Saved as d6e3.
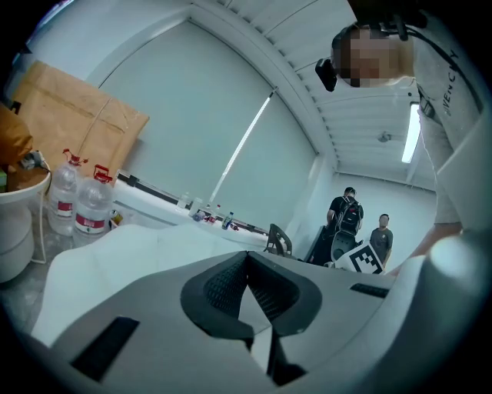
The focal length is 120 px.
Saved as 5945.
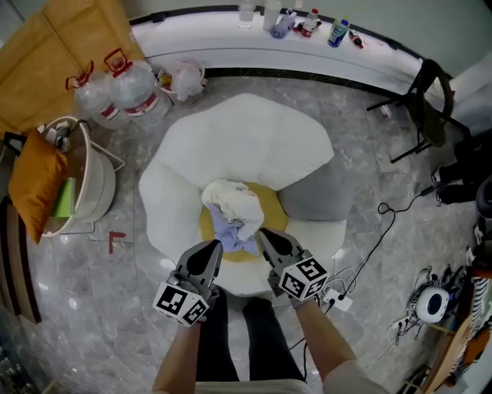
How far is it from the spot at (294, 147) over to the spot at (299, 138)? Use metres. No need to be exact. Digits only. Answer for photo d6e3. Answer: 0.3
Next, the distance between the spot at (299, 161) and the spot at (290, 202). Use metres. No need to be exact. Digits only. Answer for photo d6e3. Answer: 0.9
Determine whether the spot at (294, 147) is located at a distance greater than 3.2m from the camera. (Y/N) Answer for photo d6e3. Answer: N
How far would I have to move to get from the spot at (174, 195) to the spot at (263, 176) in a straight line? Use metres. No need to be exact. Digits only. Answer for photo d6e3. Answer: 1.3
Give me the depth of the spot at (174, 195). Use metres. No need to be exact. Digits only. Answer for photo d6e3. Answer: 1.2
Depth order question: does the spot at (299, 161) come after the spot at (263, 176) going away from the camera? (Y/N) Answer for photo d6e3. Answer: Y
